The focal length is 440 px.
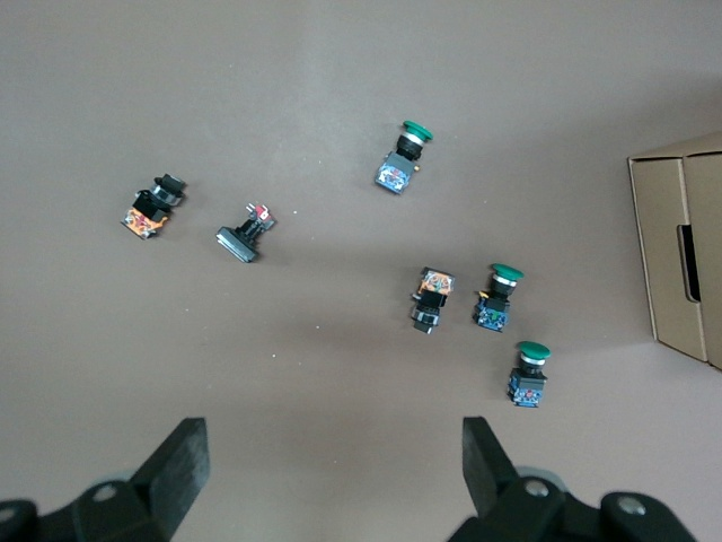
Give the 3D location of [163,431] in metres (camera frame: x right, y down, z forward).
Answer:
(-0.265, 0.209, 0.570)

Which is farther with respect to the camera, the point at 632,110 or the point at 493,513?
the point at 632,110

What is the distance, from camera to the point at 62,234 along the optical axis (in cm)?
51.9

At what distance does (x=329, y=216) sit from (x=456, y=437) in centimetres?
33.9

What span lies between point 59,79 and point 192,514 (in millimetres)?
569

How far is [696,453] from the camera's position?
0.601m

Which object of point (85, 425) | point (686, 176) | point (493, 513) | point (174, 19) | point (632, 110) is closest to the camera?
point (493, 513)

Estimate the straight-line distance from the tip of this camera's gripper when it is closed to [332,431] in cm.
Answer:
44.2

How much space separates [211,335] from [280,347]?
87 millimetres

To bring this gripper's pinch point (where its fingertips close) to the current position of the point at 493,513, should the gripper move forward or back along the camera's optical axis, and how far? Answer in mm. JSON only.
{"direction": "back", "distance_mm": 70}

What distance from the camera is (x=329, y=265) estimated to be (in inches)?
21.17

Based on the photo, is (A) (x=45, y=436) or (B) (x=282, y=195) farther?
(A) (x=45, y=436)

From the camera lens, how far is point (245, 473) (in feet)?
1.919

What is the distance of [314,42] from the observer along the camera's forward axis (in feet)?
1.613

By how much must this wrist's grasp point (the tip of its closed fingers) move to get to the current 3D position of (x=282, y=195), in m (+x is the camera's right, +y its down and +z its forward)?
(-0.087, -0.151, 0.357)

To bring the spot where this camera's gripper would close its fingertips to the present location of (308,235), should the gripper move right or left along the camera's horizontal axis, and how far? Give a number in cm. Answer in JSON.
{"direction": "left", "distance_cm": 5.7}

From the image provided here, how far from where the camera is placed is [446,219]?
532 mm

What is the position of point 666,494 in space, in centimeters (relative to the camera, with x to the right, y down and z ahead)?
(42.6, 31.3, 61.2)

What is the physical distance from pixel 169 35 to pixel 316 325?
0.374m

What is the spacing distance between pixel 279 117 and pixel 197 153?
0.104m

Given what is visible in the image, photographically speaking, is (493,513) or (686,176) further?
(686,176)

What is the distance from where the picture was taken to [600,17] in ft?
1.630

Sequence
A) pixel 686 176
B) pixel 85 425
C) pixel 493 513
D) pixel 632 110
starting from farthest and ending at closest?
pixel 85 425, pixel 632 110, pixel 686 176, pixel 493 513

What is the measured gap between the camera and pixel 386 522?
1.987ft

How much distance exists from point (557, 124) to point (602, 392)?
0.354 m

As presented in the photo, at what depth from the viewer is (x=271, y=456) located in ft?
1.908

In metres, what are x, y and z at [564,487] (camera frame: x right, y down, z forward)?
(0.280, 0.300, 0.605)
